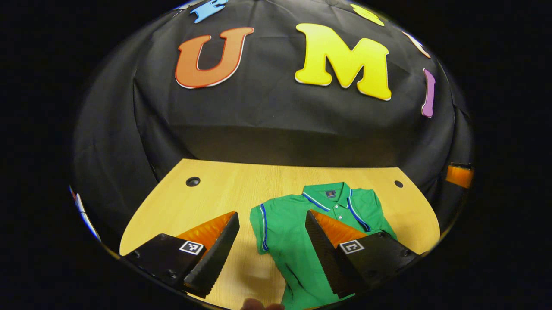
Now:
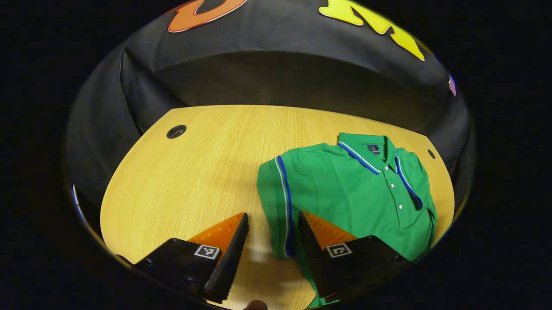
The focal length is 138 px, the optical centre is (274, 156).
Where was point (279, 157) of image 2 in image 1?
[262, 205]
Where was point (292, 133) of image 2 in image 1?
[272, 187]
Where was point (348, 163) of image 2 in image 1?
[307, 206]
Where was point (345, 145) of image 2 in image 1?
[306, 194]
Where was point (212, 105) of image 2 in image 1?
[217, 160]
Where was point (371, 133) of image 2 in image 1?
[333, 181]
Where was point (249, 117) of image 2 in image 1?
[244, 174]
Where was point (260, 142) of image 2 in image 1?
[251, 194]
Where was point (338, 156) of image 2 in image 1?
[301, 202]
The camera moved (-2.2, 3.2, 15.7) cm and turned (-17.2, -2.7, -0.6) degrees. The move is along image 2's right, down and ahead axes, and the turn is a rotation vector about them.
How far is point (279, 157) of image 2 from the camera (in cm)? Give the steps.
Match in image 1: (262, 205)
Lens distortion: too large to triangulate
Estimated depth ≈ 20.2 cm
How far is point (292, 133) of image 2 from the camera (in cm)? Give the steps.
Match in image 1: (272, 187)
Lens distortion: small
With the camera's turn undone = (272, 187) rotated by (17.2, 2.7, 0.6) degrees = (278, 145)
Shift in x = 278 − 292 = -14 px
Pixels from centre = 278 − 274 = 4 px
Depth = (focal length × move right − pixels from centre × move ahead) / shift = (138 × (-2.2) − 4 × 15.7) / (-14) = (-303.6 − 62.8) / (-14) = -366.4 / (-14) = 26.2 cm
